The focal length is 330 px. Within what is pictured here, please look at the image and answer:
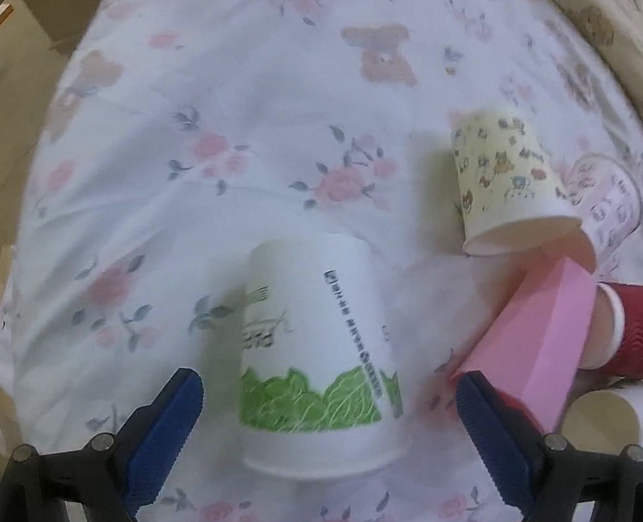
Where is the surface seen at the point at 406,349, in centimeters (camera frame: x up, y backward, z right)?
(-4.7, -16.8, 4.6)

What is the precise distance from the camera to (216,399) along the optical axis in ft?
0.461

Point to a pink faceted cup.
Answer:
(535, 346)

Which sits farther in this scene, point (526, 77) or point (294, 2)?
point (526, 77)

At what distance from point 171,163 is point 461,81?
0.672 feet

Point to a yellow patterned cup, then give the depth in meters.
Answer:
[509, 186], 0.134 meters

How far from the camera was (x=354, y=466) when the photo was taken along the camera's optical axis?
8.7cm

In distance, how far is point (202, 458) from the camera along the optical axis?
133mm

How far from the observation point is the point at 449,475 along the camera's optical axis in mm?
161

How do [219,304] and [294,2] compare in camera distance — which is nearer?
[219,304]

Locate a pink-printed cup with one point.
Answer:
[610,202]

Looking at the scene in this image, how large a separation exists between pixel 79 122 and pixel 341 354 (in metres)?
0.182

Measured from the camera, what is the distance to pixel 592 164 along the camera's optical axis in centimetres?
16.1

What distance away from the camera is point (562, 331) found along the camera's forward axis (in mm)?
133

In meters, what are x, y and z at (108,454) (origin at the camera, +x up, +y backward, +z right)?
(-0.047, -0.059, -0.054)

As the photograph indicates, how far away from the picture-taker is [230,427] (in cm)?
14.0

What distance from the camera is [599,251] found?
0.477 ft

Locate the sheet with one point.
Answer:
(221, 154)

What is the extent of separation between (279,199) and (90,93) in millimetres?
135

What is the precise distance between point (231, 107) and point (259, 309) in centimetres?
12.2

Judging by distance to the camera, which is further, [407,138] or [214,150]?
[407,138]
